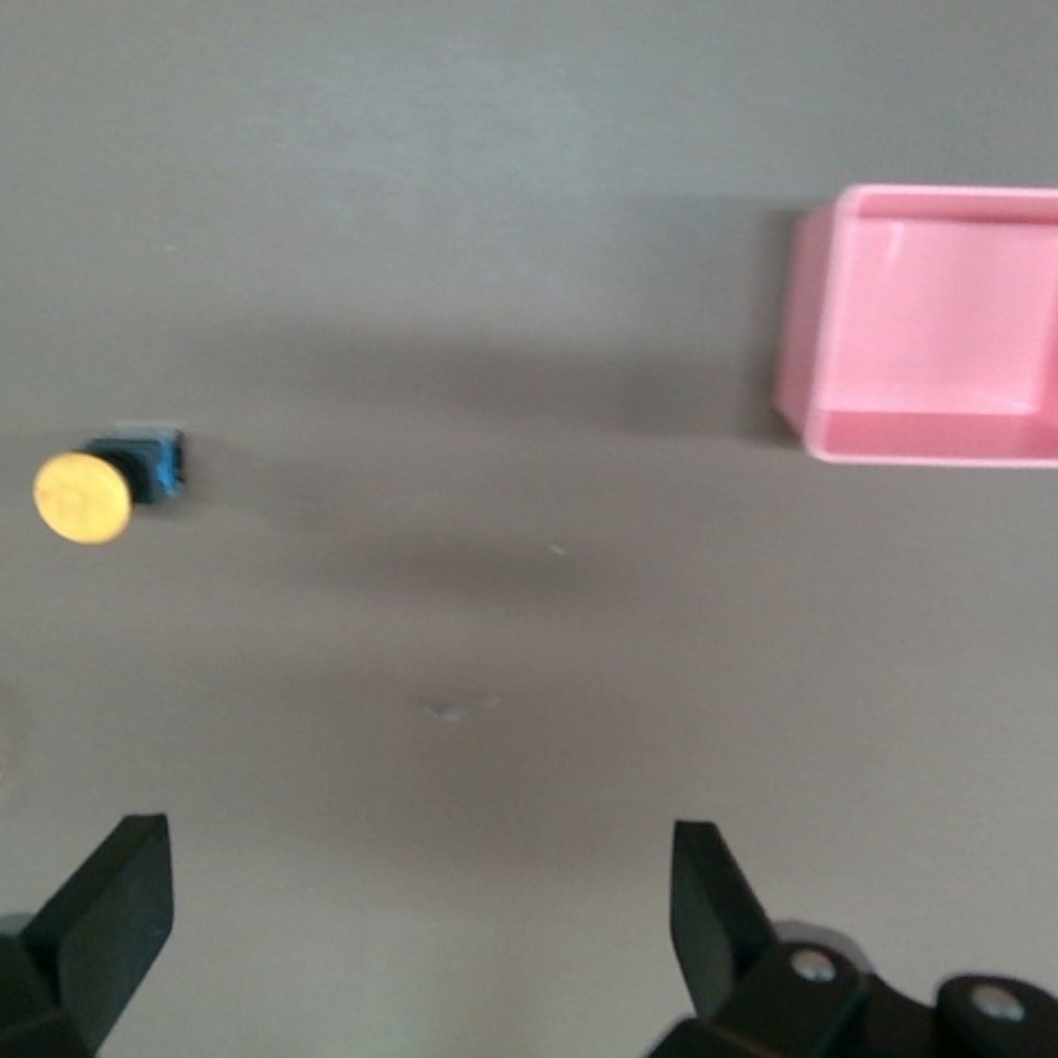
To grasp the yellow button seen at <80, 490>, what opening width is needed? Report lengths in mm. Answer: 39 mm
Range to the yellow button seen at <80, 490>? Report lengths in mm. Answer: 353 mm
